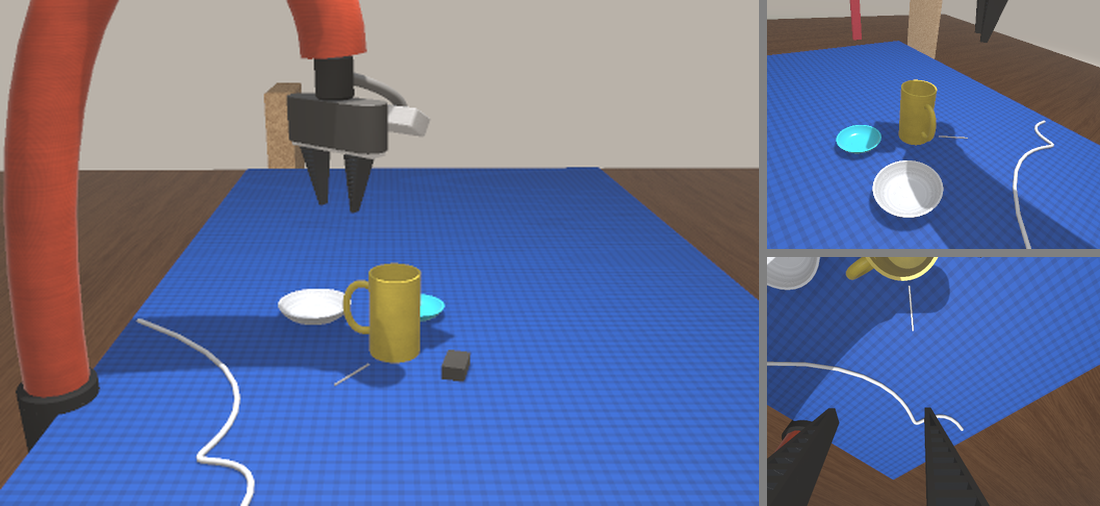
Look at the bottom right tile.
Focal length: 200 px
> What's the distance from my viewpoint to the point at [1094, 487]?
2.22m.
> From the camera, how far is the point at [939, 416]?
0.40m.
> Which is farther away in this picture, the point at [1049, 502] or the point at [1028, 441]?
The point at [1049, 502].
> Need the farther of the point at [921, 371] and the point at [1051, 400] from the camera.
The point at [1051, 400].
